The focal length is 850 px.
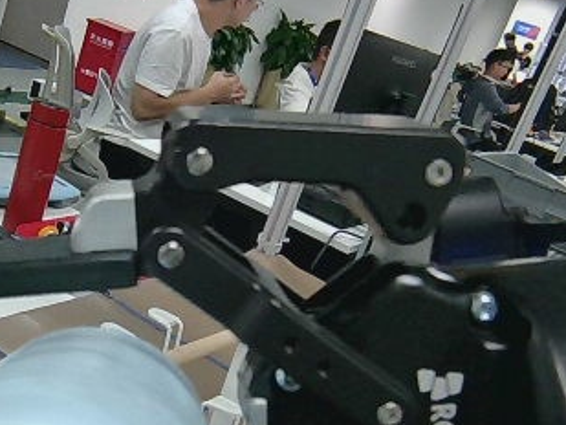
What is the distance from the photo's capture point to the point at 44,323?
36.47 inches

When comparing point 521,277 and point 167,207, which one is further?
point 521,277

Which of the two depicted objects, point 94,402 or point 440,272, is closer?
point 94,402

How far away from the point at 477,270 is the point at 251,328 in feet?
0.188

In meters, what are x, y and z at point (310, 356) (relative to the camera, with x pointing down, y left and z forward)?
(0.029, -0.006, 0.173)

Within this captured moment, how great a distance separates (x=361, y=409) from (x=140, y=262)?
55 millimetres

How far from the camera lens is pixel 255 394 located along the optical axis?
0.181 meters

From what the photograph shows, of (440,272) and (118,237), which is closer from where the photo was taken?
(118,237)

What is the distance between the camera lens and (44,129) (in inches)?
51.21

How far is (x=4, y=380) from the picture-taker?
150mm

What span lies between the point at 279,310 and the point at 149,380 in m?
0.030

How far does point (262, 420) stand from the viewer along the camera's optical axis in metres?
0.180

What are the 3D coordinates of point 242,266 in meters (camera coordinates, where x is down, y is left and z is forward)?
(0.011, 0.008, 0.172)

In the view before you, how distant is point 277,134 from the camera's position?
16.8 cm

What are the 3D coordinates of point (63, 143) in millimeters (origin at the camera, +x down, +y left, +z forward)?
(-110, 349, 1330)

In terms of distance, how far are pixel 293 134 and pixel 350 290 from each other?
1.63 inches

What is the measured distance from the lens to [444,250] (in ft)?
0.794

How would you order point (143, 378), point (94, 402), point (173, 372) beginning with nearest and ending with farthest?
point (94, 402), point (143, 378), point (173, 372)

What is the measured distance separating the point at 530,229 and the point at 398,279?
0.258ft

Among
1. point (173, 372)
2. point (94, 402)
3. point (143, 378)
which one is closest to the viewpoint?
point (94, 402)

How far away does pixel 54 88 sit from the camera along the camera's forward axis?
1.347 m

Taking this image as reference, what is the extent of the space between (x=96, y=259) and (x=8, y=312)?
0.974 meters

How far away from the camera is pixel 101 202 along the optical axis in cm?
16.6
